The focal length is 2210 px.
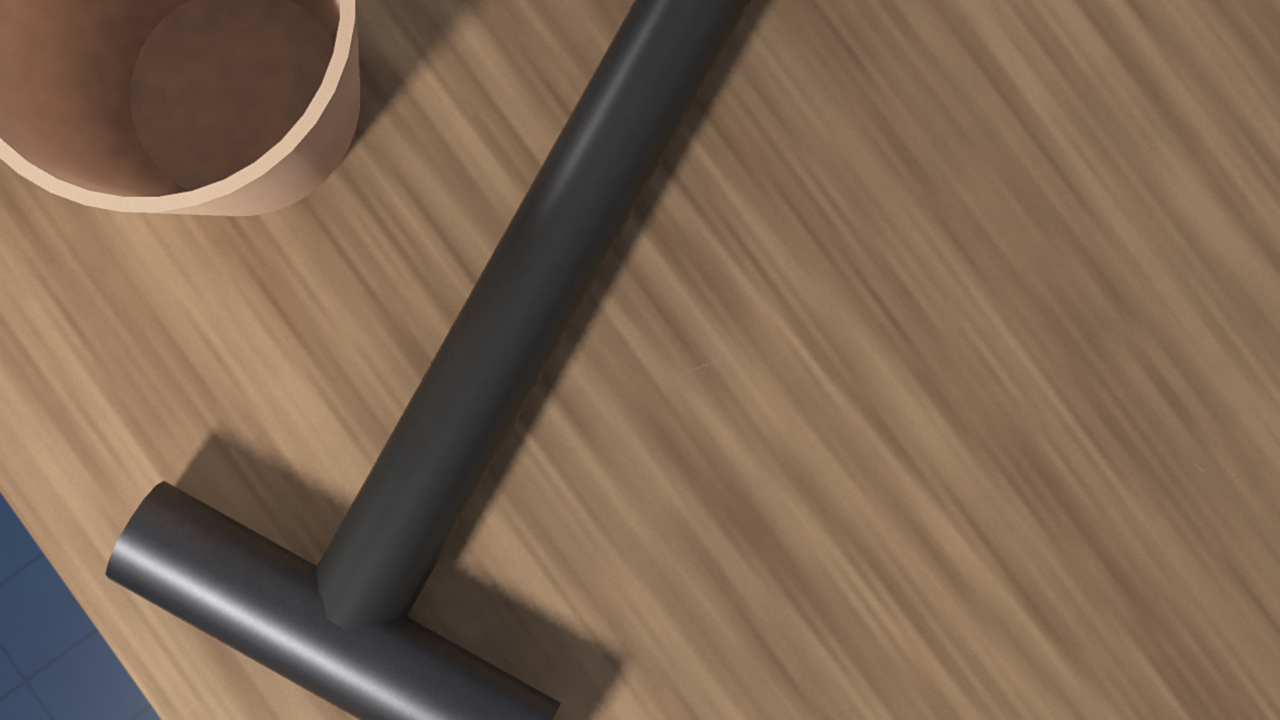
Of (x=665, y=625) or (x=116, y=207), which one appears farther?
(x=665, y=625)

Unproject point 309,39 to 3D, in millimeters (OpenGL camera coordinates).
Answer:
(-82, 80, -549)

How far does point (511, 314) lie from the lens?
523 mm

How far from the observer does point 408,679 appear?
51.7 centimetres

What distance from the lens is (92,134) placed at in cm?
51.1

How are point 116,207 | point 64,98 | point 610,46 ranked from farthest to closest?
point 610,46 → point 64,98 → point 116,207

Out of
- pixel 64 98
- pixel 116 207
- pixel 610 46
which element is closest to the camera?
pixel 116 207

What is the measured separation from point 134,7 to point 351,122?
2.39 inches

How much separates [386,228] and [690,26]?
9.2 centimetres

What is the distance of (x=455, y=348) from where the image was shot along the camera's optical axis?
525 mm

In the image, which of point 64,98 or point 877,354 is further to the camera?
point 877,354

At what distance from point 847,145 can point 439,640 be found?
15.8cm

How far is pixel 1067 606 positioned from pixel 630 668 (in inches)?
4.29

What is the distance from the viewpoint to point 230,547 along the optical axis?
522 millimetres

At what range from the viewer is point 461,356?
52.4 cm

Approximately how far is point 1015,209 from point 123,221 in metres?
0.22

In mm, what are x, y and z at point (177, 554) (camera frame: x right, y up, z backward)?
(-109, -46, -519)

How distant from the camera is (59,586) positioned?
138.8cm

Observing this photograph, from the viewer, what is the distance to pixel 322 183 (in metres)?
0.55

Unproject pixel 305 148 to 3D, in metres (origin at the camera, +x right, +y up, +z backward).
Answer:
(-0.070, 0.044, -0.460)

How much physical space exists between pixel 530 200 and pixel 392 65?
0.181 feet

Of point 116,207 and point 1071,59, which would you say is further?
point 1071,59

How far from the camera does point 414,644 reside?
0.52 metres
